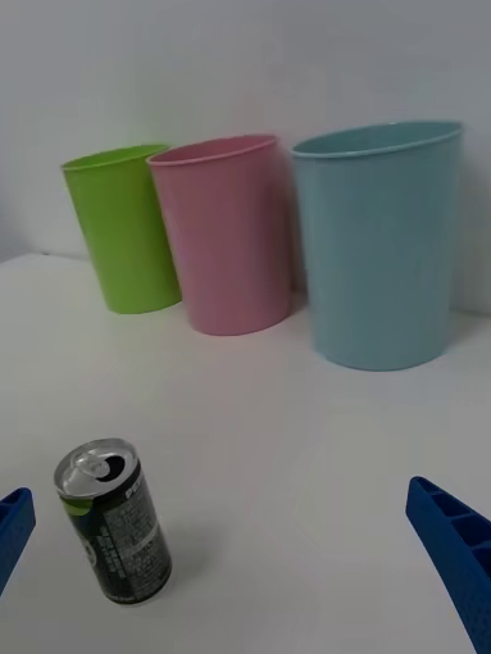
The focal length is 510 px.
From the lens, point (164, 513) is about 39cm away.
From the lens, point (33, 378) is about 63cm away.
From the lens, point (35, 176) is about 102cm away.
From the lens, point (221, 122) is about 70cm away.
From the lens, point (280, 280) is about 66cm away.
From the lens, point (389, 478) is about 40cm away.
